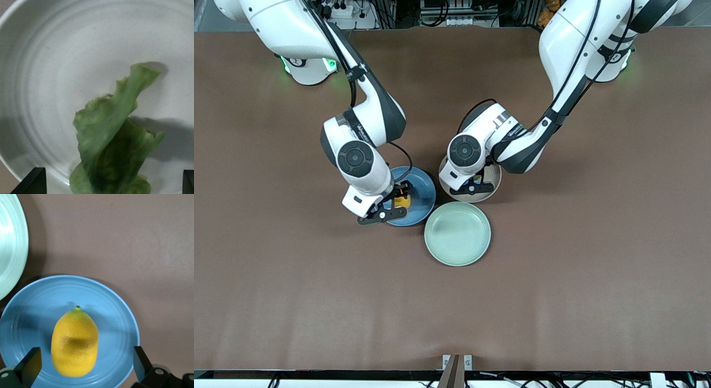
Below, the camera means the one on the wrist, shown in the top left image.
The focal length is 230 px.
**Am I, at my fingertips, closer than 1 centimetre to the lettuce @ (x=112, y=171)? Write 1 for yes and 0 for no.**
0

